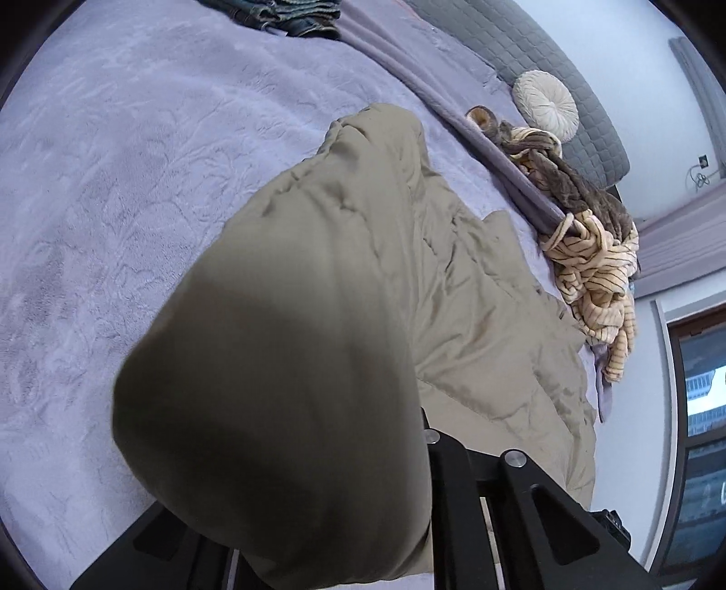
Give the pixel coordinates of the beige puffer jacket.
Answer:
(290, 362)

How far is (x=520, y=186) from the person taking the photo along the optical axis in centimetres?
44.4

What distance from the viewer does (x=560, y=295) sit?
1.726 feet

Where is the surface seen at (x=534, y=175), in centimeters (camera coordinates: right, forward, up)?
(32.6, 41.4, 25.3)

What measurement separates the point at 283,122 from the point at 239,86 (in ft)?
0.20

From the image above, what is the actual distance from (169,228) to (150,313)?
0.165ft

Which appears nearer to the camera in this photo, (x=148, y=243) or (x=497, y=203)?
(x=148, y=243)

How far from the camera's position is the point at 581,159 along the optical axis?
3.143 feet

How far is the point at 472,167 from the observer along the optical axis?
1.336 feet

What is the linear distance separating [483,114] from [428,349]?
56.1 cm

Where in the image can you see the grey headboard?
(545,65)

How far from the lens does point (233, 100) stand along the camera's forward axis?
0.17m

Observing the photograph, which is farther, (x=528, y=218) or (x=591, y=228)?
(x=528, y=218)

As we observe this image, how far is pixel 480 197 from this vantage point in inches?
14.71

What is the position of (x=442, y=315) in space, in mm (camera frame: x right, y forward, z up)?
(58, 199, -5)

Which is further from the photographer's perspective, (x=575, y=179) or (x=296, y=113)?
(x=575, y=179)

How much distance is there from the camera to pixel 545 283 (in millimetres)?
467

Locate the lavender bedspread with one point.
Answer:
(113, 182)

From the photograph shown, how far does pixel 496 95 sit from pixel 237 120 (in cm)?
119.2

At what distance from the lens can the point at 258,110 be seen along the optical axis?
0.18 metres
